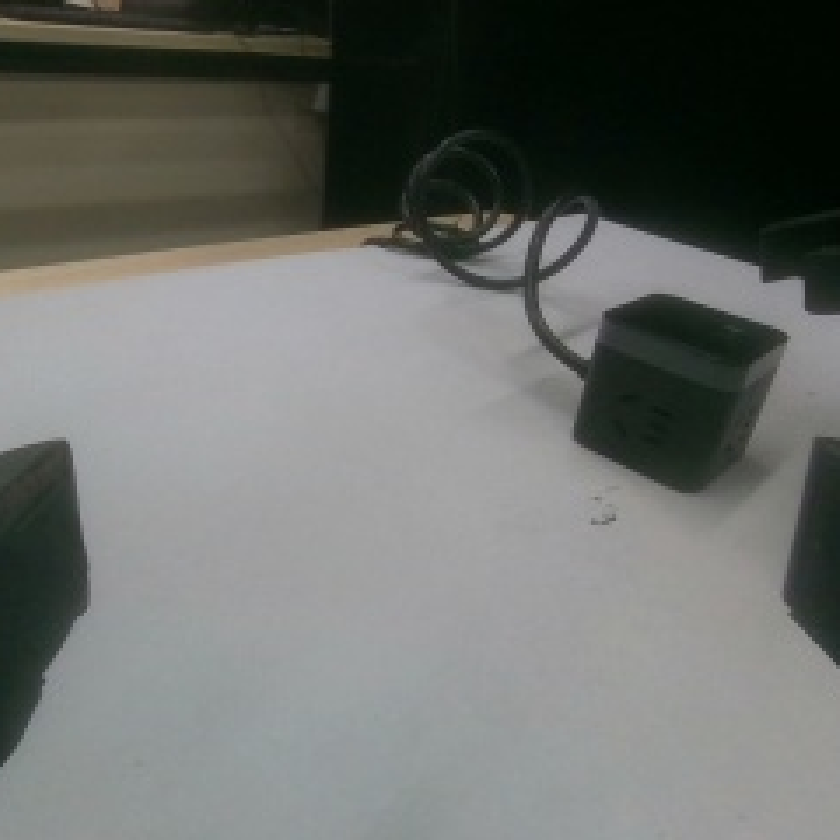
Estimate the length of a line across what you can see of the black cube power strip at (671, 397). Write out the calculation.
Real size ≈ 7.5 cm
Edge pixels: (646, 475), (702, 306)
Size in pixels = √((702 − 646)² + (475 − 306)²) = 178 px
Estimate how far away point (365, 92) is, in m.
1.46
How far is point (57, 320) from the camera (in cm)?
37.9
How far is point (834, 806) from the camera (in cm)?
18.2
